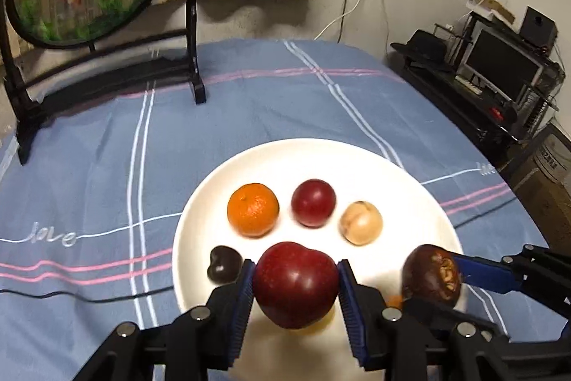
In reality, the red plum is 3.8 centimetres wide.
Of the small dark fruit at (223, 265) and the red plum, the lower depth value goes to the small dark fruit.
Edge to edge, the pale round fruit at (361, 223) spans 4.0 centimetres.
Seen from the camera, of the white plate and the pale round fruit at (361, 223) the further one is the white plate.
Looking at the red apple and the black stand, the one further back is the black stand.
